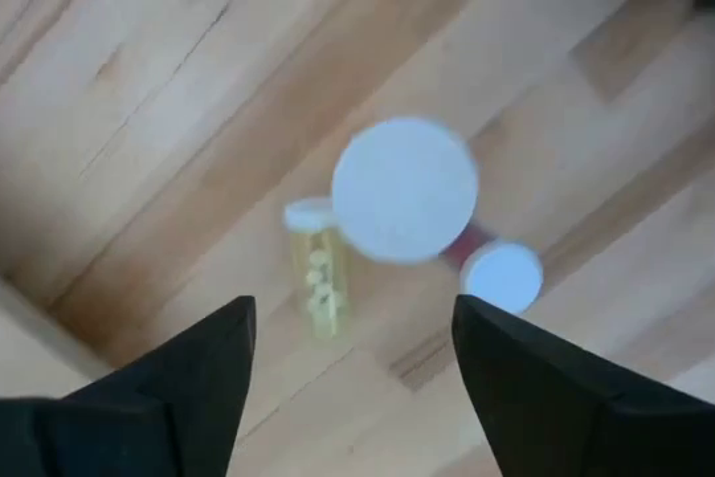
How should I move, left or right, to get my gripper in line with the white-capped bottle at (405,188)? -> right
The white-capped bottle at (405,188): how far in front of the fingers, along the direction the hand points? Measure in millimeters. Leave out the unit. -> 34
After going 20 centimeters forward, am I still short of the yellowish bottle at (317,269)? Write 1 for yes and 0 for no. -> 0
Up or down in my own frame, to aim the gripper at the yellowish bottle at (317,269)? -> down
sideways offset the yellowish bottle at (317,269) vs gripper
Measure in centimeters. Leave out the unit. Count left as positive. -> 1.2
